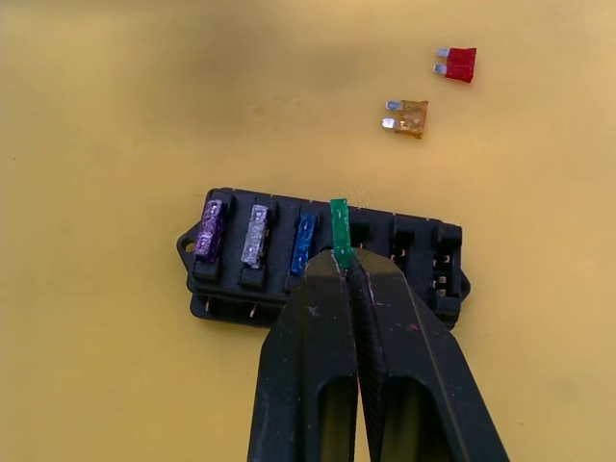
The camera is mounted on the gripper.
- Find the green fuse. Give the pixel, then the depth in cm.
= (339,232), 10.1 centimeters
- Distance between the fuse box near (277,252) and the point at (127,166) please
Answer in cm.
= 8.6
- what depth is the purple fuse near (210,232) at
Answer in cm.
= 11.8
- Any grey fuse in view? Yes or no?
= yes
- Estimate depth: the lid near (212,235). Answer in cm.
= no lid in view
